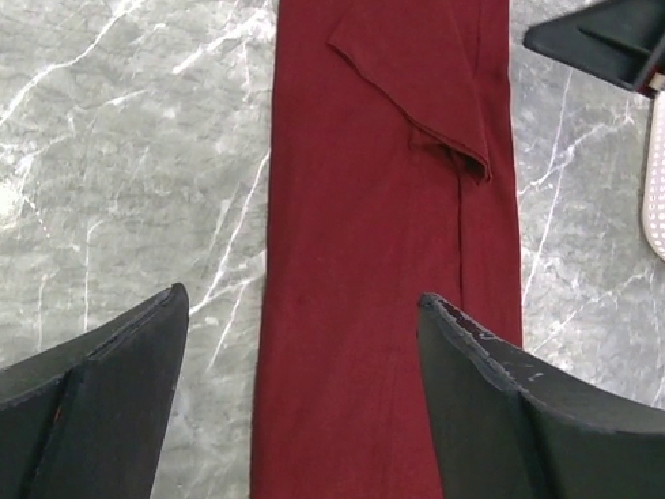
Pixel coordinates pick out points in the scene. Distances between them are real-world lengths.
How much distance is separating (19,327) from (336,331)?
20.1 cm

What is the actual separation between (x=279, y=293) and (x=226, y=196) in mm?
73

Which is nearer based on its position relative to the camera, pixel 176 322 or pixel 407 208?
pixel 176 322

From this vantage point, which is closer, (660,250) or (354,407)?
(354,407)

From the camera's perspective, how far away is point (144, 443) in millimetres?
117

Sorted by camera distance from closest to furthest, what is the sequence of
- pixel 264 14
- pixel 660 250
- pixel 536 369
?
pixel 536 369
pixel 264 14
pixel 660 250

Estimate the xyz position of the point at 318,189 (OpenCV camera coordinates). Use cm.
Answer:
(-1.0, -4.3, 37.7)

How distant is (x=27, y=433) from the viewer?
7.1 centimetres

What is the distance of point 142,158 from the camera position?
31.0 cm

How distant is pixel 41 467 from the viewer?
7.4 cm

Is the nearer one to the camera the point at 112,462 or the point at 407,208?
the point at 112,462

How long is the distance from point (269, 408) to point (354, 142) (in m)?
0.198

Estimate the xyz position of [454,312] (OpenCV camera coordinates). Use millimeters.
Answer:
(28, 14, 124)

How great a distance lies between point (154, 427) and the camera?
0.123 m

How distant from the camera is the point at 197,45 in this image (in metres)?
0.333

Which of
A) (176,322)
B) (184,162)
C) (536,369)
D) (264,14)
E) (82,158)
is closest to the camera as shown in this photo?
(536,369)

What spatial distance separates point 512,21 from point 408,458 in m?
0.418

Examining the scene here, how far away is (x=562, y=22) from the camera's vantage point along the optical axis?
13.78 inches

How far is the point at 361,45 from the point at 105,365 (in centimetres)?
35.4

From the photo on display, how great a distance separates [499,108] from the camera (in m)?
0.487

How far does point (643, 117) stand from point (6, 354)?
2.359 feet

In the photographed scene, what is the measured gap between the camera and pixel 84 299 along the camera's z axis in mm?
291

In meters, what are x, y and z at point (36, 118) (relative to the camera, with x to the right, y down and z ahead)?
(-0.159, -0.070, 0.279)
